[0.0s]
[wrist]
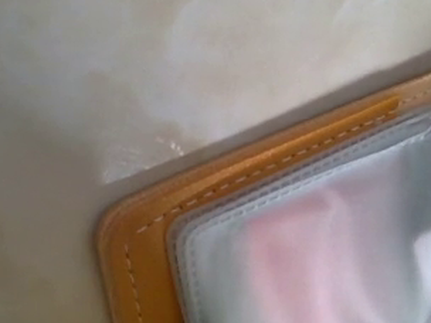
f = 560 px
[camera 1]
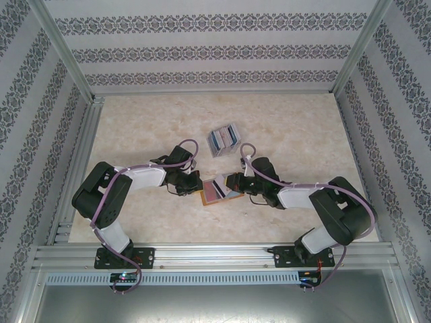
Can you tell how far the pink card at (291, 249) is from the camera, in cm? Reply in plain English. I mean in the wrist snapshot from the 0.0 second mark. The camera sees the pink card at (291, 249) at a depth of 9.2 centimetres.
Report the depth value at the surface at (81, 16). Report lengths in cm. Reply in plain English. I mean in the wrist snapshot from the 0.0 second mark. In camera coordinates, the surface at (81, 16) has a depth of 6.4 centimetres.
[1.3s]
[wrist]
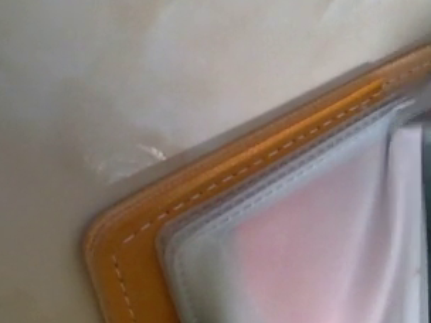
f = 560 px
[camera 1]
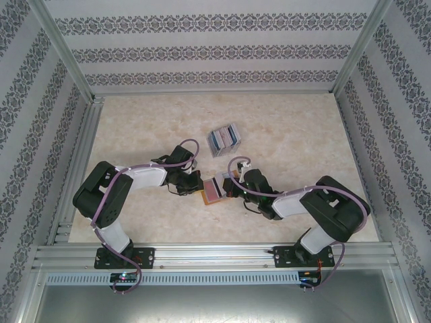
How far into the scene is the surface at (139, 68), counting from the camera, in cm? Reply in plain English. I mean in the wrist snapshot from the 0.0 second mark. The depth of the surface at (139, 68) is 7.1 centimetres.
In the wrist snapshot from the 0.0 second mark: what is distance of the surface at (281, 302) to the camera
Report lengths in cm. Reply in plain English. The distance between the lens and the surface at (281, 302) is 9.4 centimetres.
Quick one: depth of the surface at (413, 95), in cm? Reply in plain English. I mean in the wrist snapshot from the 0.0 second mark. Looking through the camera, the surface at (413, 95) is about 10.1 centimetres away.
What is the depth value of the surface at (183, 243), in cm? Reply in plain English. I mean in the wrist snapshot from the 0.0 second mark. In camera coordinates, the surface at (183, 243) has a depth of 7.9 centimetres.
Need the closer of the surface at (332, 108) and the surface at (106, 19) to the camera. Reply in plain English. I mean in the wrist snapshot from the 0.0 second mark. Of the surface at (332, 108) and the surface at (106, 19), the camera is closer to the surface at (106, 19).
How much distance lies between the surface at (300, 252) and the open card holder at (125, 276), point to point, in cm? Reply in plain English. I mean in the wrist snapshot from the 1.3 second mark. The real-world distance between the surface at (300, 252) and the open card holder at (125, 276) is approximately 3.1 centimetres.
